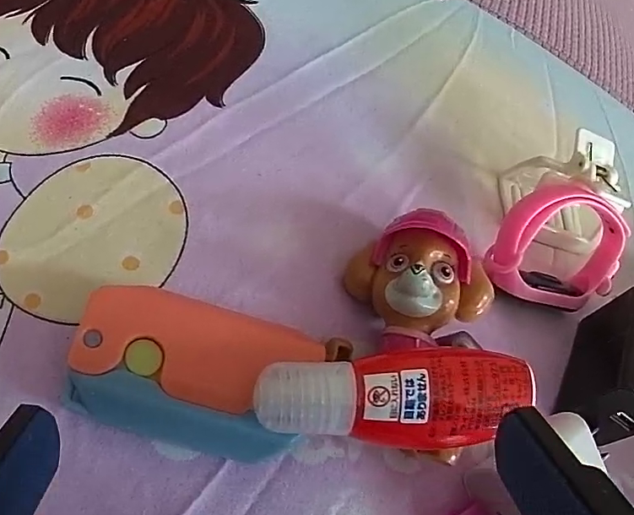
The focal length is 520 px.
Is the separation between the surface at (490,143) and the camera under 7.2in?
No

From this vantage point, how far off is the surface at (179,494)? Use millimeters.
132mm

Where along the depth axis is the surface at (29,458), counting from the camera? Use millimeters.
88mm

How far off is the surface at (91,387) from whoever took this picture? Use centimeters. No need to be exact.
12cm

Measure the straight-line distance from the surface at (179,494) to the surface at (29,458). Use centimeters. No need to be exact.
6cm

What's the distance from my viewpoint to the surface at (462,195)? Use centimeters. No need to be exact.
21cm

